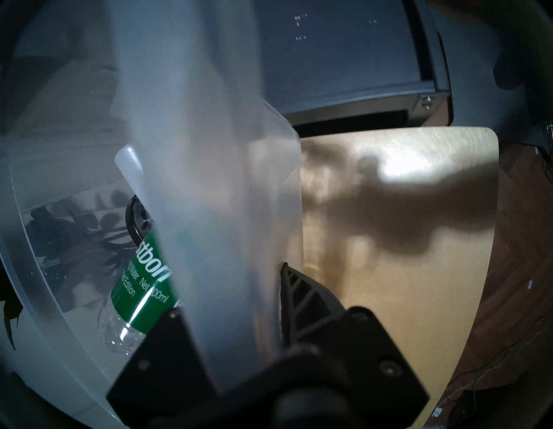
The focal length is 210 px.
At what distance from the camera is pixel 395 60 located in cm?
21.5

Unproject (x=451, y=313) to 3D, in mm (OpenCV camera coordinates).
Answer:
(292, 164, 291)

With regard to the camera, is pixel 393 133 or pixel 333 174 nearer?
pixel 393 133

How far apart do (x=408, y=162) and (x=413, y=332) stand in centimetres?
28.9

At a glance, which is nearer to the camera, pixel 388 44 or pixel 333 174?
pixel 388 44

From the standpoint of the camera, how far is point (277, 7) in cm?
26.5

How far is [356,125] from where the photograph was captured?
331mm

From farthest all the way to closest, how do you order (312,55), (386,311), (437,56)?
1. (386,311)
2. (312,55)
3. (437,56)

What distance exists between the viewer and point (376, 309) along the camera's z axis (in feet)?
1.14

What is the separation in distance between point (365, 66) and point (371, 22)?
6.3 centimetres

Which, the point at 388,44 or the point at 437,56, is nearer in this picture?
the point at 437,56

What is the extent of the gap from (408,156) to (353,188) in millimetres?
94

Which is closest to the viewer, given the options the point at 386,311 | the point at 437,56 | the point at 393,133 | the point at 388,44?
the point at 437,56

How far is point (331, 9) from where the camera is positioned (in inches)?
9.22

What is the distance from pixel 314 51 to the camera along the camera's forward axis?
0.26 meters

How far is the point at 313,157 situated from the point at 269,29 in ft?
0.69

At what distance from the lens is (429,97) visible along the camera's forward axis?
0.17 meters

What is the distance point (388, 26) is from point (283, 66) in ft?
0.49

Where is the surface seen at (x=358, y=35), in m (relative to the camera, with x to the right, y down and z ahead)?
(0.107, -0.224, 0.228)

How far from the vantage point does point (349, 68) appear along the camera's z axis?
242 millimetres

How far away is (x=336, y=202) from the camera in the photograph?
0.35 m

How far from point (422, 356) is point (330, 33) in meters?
0.54

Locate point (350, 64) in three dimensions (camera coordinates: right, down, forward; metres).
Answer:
(0.097, -0.187, 0.240)
